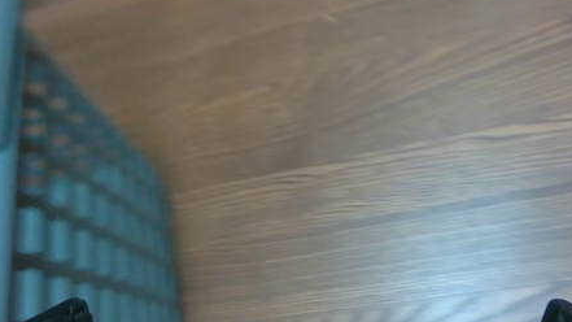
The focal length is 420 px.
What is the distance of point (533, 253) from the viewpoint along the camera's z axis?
0.377 m

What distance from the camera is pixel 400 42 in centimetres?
50.9

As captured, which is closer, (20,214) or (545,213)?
(20,214)

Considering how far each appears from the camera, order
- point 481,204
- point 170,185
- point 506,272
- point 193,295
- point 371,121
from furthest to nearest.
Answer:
point 170,185 > point 371,121 > point 193,295 > point 481,204 > point 506,272

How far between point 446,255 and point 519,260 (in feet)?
0.215

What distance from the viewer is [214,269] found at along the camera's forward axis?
0.451 meters

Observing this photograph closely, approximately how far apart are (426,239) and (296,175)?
0.154 metres

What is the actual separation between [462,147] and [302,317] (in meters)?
0.240

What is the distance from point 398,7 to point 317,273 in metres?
0.346

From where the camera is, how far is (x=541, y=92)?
1.437 ft

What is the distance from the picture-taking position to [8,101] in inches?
8.89

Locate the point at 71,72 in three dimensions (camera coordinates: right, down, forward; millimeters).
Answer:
(-309, -128, 630)

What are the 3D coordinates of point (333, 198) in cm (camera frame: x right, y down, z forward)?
(5.2, 4.0, 44.9)

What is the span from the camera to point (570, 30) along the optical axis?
0.459 metres

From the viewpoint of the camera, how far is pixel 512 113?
43.7cm

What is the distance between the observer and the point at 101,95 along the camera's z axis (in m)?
0.595

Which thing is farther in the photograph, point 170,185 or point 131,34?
point 131,34

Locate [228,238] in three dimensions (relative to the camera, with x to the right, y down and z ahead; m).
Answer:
(-0.061, 0.084, 0.462)

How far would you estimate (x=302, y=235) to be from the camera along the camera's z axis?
44.1 centimetres

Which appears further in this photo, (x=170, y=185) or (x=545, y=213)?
(x=170, y=185)

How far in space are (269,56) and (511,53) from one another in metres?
0.290

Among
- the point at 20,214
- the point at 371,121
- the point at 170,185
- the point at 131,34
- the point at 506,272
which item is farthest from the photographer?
the point at 131,34

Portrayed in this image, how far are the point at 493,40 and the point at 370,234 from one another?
10.60 inches
